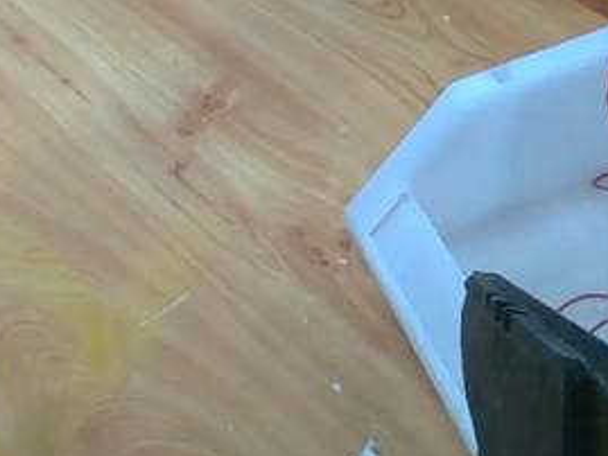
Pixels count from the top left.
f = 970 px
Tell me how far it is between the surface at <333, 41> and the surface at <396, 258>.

0.142 meters

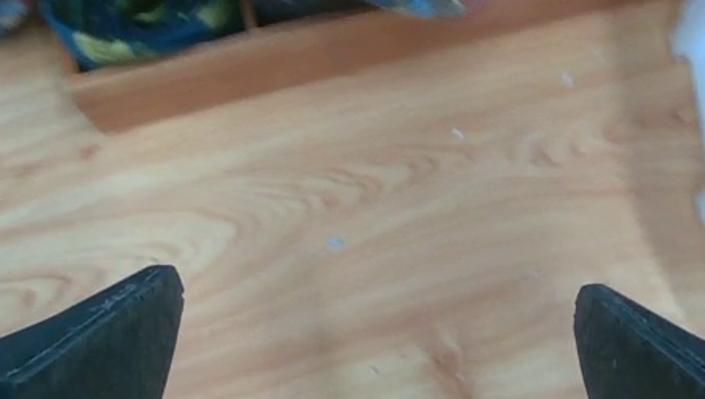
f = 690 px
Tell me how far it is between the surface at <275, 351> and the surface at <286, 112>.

0.122 meters

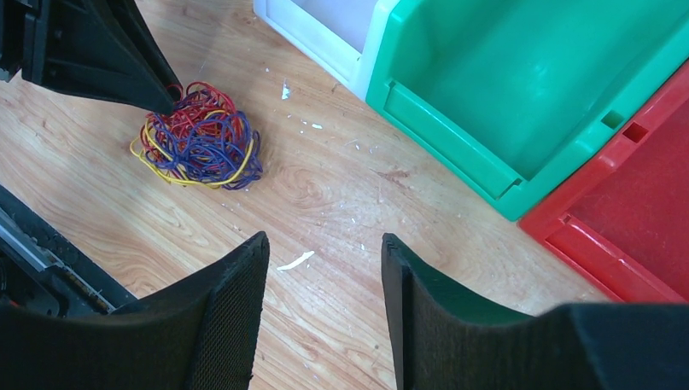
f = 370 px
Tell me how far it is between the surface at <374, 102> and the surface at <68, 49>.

0.192 meters

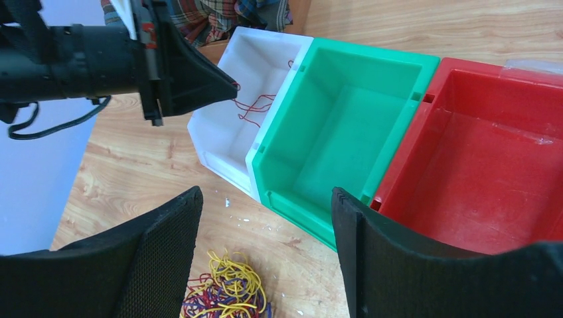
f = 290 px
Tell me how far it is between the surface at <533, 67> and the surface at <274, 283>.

0.325 meters

